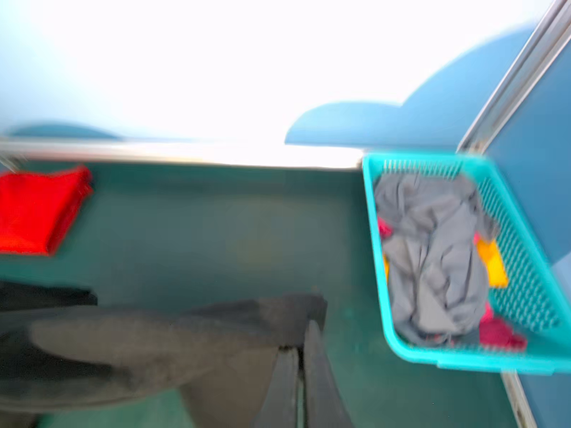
the spot at 403,295 observed depth: 0.40 meters.
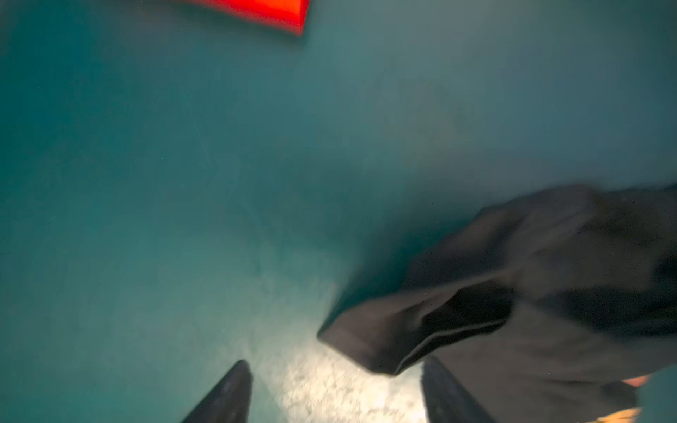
the spot at 360,188 observed depth: 0.21 meters.
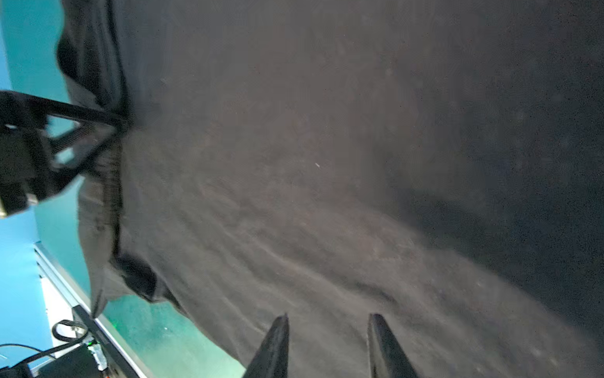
the spot at 371,3 observed depth: 0.11 meters.
